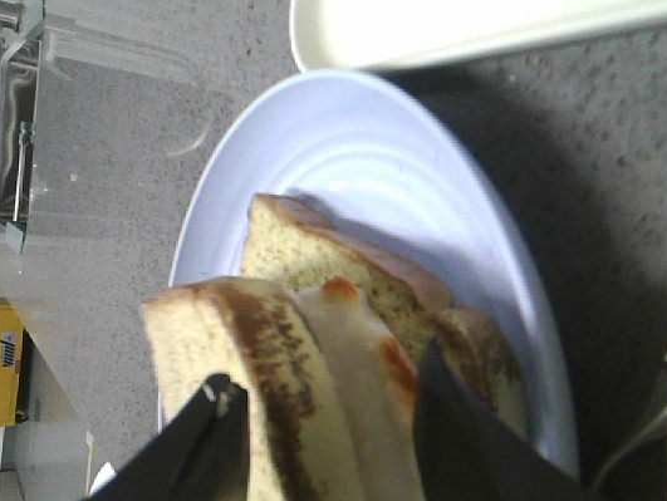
camera depth of the point at x=469, y=88 (cm) = 18.0
front-most of the point at x=412, y=185, the egg at x=358, y=362 = egg at x=358, y=362
true distance the point at x=116, y=319 to the egg at x=358, y=362 (cm) = 33.0
depth of the point at x=642, y=193 (cm) = 13.8
